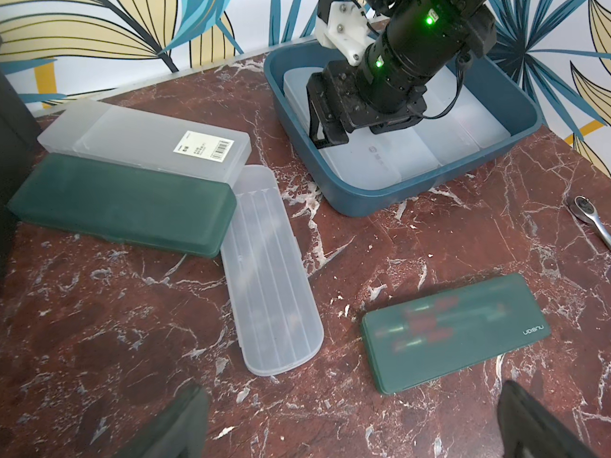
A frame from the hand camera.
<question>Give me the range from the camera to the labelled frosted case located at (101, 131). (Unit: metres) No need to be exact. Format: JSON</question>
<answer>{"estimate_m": 0.36}</answer>
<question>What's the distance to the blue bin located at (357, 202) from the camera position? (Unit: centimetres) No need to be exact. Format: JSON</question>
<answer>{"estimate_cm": 35}</answer>
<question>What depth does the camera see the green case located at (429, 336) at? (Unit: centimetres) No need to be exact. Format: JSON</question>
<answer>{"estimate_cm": 31}</answer>
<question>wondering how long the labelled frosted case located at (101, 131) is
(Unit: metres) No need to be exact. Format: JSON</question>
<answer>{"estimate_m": 0.22}</answer>
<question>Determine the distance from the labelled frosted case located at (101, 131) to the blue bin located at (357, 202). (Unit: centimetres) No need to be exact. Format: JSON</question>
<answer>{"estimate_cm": 30}</answer>
